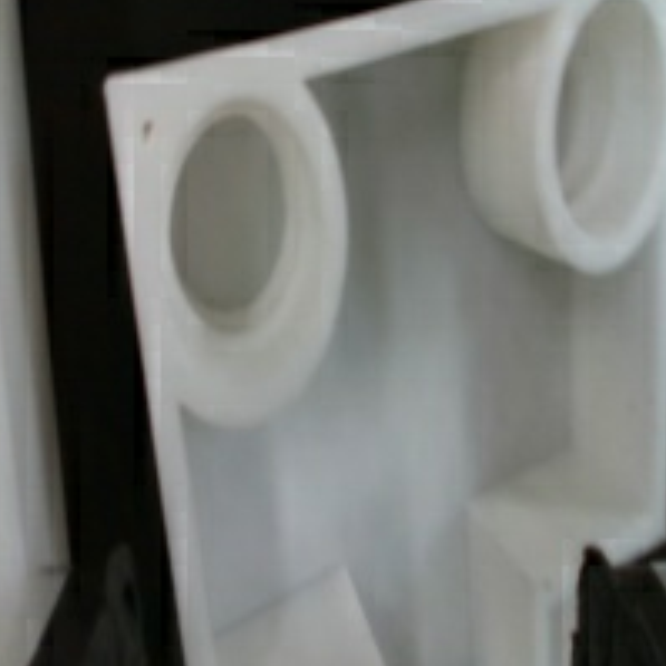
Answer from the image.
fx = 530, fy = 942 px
What is the depth value of pixel (175, 252)? Round it. Answer: 10cm.
Pixel (637, 296) or pixel (115, 624), which one's closer? Answer: Pixel (115, 624).
Need depth of pixel (35, 262) from the camera. Round it. Answer: 10cm.
